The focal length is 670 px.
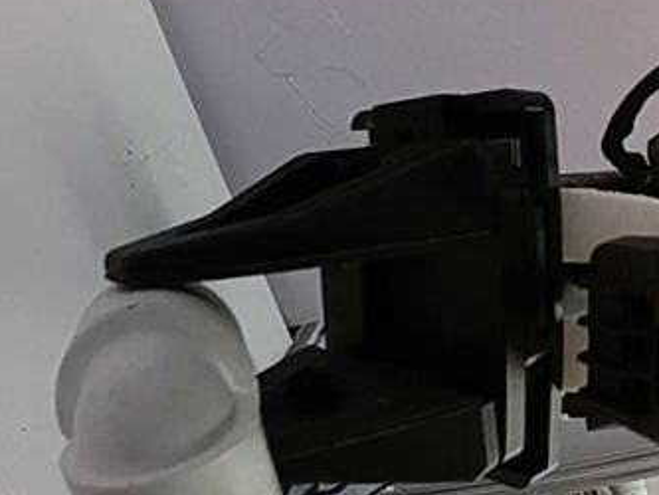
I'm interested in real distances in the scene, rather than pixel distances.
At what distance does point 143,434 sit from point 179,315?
0.084ft

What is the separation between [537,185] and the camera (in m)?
0.164

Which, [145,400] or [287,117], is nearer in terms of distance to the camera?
[145,400]

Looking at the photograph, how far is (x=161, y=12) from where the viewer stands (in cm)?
75.6

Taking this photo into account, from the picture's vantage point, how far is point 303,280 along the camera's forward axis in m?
0.838

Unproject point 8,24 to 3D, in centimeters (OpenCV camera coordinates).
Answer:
(-26.8, -18.8, 50.2)

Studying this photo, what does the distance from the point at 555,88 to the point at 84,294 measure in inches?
20.59

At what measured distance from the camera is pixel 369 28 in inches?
28.26

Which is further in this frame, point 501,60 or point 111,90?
point 501,60

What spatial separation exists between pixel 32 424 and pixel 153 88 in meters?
0.392

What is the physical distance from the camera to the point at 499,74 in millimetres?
704

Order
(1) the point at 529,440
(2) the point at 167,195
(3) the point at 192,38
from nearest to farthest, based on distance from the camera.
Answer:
(1) the point at 529,440
(2) the point at 167,195
(3) the point at 192,38

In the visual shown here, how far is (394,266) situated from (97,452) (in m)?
0.102

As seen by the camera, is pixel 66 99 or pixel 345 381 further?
pixel 66 99

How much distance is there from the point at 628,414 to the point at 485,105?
0.081 m

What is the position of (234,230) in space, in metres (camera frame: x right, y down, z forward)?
(-0.018, -0.003, 0.128)

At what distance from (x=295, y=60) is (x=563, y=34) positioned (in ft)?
0.984

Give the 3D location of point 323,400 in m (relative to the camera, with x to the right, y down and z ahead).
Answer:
(-0.001, 0.039, 0.171)

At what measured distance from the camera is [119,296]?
122 mm

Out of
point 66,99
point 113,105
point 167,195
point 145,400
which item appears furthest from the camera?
point 167,195

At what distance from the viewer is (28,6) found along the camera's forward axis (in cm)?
53.0

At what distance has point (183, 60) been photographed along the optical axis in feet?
2.534

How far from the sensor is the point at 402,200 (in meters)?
0.140
